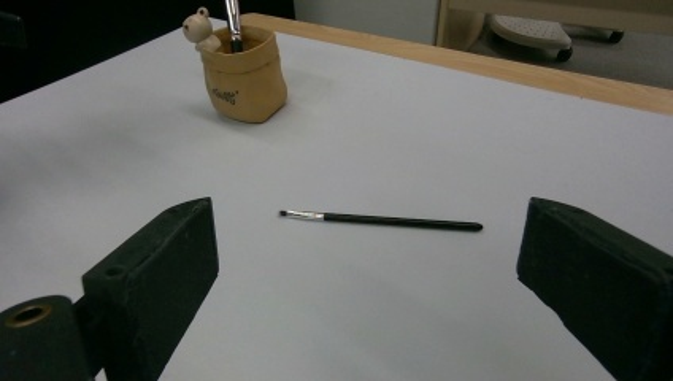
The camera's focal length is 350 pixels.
Q: which one is more distant the thin brush at pixel column 381, row 219 or the spot at pixel column 199, row 43
A: the spot at pixel column 199, row 43
Q: Tell me the distance from the viewpoint to the spot at pixel column 562, row 308.
A: about 8.0cm
Q: At what distance from the camera does the spot at pixel column 503, row 283 appear?
A: about 21.4cm
Q: Is the spot at pixel column 111, row 235 nearer to the camera than the spot at pixel column 572, row 277, or the other way round?
A: the spot at pixel column 572, row 277
Q: Has the spot at pixel column 18, row 137 got more than 20cm of space between it and the camera? True or false?
A: true
Q: What is the depth value of the spot at pixel column 123, row 169?
A: about 32.8cm
Q: In the actual world, the thin brush at pixel column 381, row 219 is how far from the spot at pixel column 562, row 308?
A: about 17.6cm
